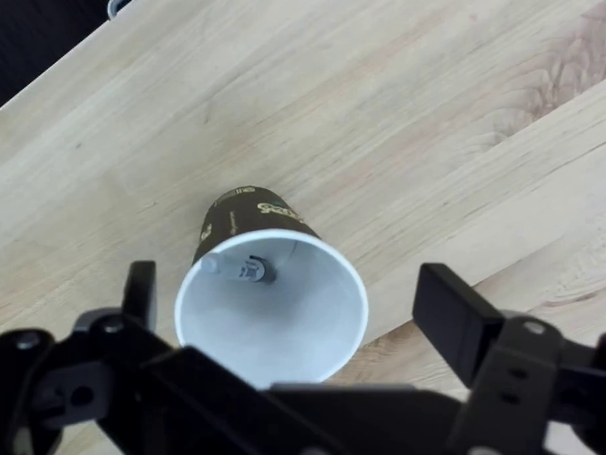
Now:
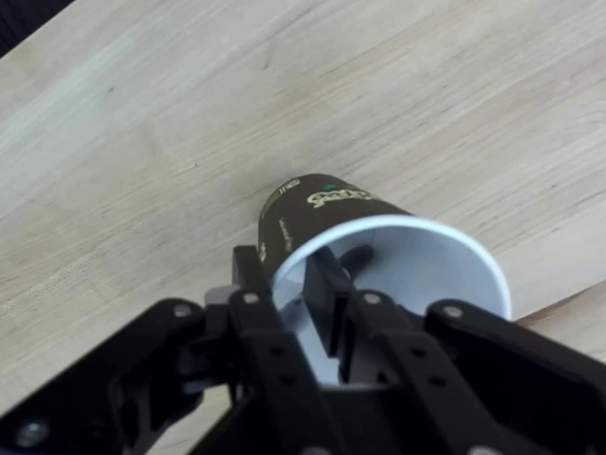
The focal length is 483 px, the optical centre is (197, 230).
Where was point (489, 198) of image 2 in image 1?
[396, 216]
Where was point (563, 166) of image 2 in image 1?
[451, 187]
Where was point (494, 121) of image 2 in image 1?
[393, 156]
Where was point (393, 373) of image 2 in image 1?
on the gripper
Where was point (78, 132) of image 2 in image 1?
[52, 181]
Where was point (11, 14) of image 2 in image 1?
out of view
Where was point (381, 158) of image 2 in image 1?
[306, 189]
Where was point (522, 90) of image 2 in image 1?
[413, 130]
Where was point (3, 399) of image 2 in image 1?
hidden
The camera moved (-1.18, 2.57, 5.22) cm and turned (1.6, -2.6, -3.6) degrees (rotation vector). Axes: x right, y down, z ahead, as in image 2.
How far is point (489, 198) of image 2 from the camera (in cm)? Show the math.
Same point in image 1: (396, 216)
Lens distortion: small
Corrected for the turn = (396, 216) rotated by (-1.6, 2.6, 3.6) degrees = (422, 243)
Shift in x = 422 − 489 = -67 px
Pixels from centre = 422 − 197 = 225 px
Depth = (focal length × move right − pixels from centre × move ahead) ÷ shift = (483 × (-1.18) − 225 × 5.22) ÷ (-67) = (-569.94 − 1174.5) ÷ (-67) = -1744.44 ÷ (-67) = 26.0 cm
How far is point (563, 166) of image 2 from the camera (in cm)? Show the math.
Same point in image 1: (451, 187)
Lens distortion: small
Corrected for the turn = (451, 187) rotated by (-1.6, 2.6, 3.6) degrees = (481, 217)
Shift in x = 481 − 563 = -82 px
Pixels from centre = 481 − 197 = 284 px
Depth = (focal length × move right − pixels from centre × move ahead) ÷ shift = (483 × (-1.18) − 284 × 5.22) ÷ (-82) = (-569.94 − 1482.48) ÷ (-82) = -2052.42 ÷ (-82) = 25.0 cm
